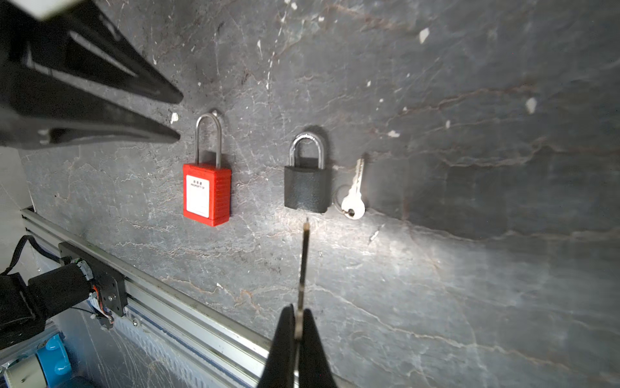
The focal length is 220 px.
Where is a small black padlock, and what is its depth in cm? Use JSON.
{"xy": [306, 182], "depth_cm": 14.7}
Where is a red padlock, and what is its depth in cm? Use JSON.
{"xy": [205, 179], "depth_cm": 17.9}
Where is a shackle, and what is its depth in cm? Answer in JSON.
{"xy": [306, 135], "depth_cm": 14.5}
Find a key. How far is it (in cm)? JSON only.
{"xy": [354, 208], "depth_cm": 14.7}
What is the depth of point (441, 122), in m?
0.118
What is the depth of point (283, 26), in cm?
14.5
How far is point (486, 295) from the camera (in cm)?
12.5
